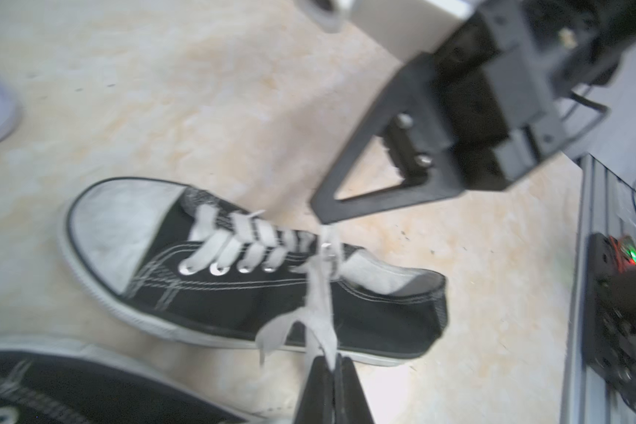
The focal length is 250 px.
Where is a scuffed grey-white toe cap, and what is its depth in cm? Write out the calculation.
Location: (115, 214)
Edge pixels: (78, 197), (151, 240)
Span in the image = √((151 − 78)² + (240 − 197)²) = 85 px
True span ≈ 5.3 cm
Depth = focal length × true span ÷ span in the image = 250 × 5.3 ÷ 85 = 15.6 cm
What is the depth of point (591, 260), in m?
0.320
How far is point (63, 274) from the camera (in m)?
0.151
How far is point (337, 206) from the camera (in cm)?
13.0
